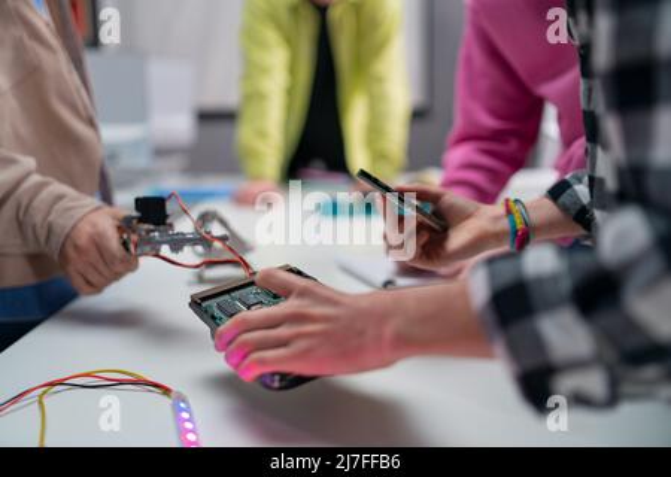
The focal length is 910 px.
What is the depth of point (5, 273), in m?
0.867
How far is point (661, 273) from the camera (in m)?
0.527
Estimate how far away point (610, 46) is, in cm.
55.4
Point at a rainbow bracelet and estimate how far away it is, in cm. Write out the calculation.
Pixel: (518, 224)
Opposite edges: (513, 198), (522, 249)
Size in the image = sqrt((522 - 513)^2 + (249 - 198)^2) = 52 px
Real size ≈ 5.0 cm
Distance = focal length * real size / size in the image = 910 * 5.0 / 52 = 87.5 cm
